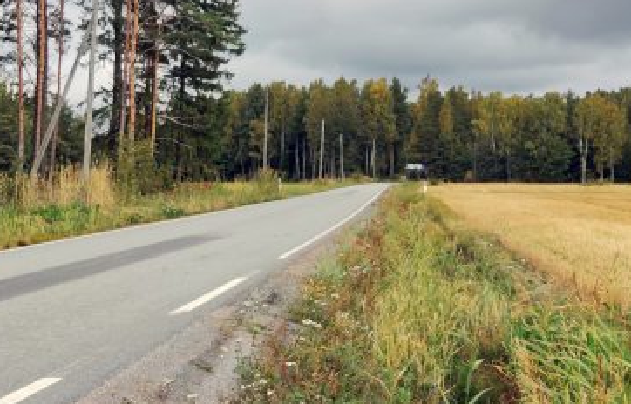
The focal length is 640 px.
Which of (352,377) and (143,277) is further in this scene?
(143,277)

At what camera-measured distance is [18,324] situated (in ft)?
22.0

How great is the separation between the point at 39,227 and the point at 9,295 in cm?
828

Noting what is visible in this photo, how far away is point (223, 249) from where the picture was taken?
12424 mm

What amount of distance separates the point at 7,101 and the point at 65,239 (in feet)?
205

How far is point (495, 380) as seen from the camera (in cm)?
441

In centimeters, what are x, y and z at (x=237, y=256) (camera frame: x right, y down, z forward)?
(-125, 90, 1148)

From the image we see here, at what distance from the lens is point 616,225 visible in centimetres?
1733

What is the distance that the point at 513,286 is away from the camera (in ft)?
25.4

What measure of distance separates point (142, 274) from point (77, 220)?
8.75 m

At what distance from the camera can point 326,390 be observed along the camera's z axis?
440cm

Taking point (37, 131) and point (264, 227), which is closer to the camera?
point (264, 227)

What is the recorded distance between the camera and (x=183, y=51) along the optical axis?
3690cm

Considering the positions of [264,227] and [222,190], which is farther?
[222,190]

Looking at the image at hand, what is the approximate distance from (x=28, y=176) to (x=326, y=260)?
13216 millimetres

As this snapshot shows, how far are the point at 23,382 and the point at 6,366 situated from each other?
0.50 meters

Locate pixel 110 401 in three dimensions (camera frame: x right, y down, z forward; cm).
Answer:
(-126, 125, 454)

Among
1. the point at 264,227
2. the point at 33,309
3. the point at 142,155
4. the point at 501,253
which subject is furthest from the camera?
the point at 142,155

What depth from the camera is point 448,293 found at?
6423 millimetres

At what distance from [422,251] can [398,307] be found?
4.53 meters

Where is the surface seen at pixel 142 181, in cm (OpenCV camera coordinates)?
(-637, -85, 2571)

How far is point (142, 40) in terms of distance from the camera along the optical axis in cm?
2909

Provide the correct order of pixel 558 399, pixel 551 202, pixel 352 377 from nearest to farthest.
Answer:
pixel 558 399 < pixel 352 377 < pixel 551 202
